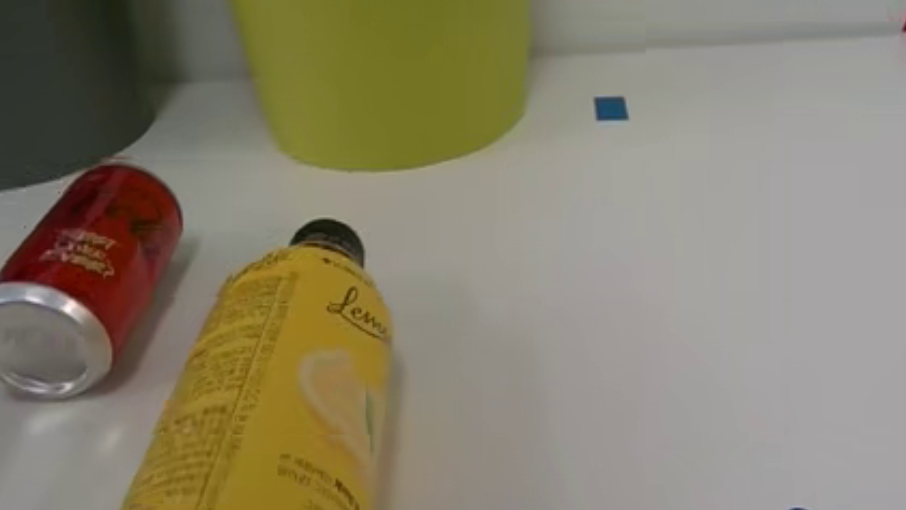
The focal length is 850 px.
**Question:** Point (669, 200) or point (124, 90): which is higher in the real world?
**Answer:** point (124, 90)

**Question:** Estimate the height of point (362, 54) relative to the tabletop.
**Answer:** 2.7 inches

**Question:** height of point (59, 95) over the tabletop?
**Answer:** 1.8 inches

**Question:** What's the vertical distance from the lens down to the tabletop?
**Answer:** 8.2 inches

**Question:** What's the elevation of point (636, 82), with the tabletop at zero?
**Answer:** 0.0 inches

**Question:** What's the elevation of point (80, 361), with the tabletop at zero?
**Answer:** 0.8 inches

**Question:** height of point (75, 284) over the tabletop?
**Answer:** 1.9 inches

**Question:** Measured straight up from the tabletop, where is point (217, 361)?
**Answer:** 2.5 inches

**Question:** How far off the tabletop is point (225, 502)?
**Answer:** 2.6 inches

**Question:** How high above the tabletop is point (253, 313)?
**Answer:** 2.6 inches

